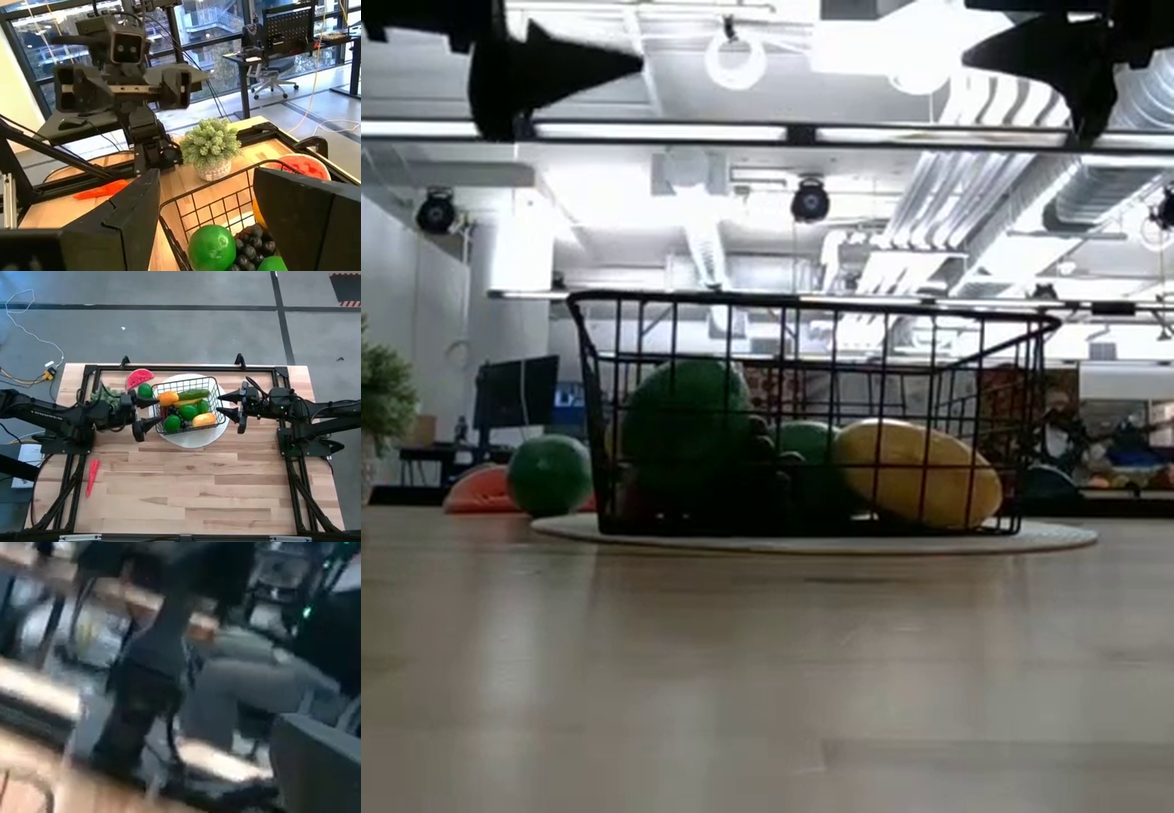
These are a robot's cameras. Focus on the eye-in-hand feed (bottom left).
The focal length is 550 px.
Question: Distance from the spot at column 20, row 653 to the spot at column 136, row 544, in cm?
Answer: 216.3 centimeters.

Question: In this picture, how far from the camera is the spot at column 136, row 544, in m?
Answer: 0.376 meters.

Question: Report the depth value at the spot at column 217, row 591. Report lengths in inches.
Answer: 14.0 inches.

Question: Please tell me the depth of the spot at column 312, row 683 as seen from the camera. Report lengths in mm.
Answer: 2046 millimeters.

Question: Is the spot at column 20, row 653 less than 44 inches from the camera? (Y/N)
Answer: N.

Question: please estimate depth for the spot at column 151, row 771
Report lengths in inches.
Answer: 26.7 inches.

